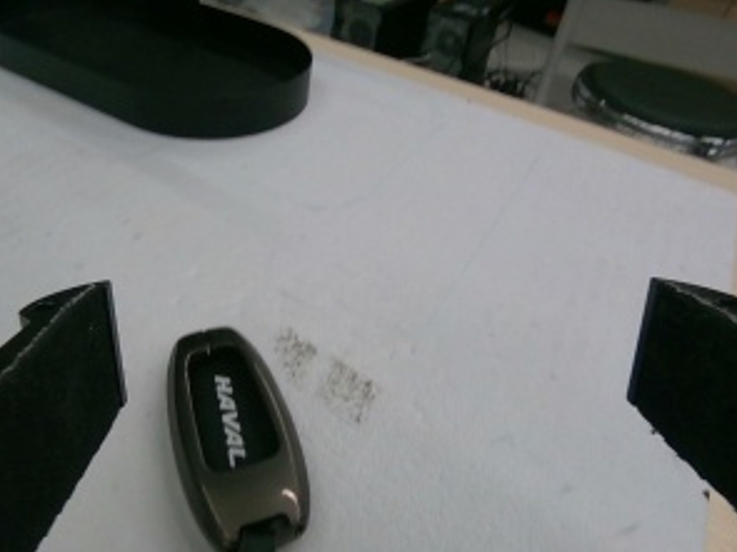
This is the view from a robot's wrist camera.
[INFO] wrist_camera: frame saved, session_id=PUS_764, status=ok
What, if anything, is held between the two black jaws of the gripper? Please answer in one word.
Nothing
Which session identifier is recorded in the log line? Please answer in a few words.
PUS_764
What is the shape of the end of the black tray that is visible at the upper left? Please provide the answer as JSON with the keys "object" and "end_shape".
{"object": "black tray", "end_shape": "rounded"}
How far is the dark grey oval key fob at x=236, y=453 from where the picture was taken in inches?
The z-distance from the camera to the dark grey oval key fob at x=236, y=453 is 6.9 inches.
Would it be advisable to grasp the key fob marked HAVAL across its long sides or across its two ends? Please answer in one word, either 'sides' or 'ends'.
Sides
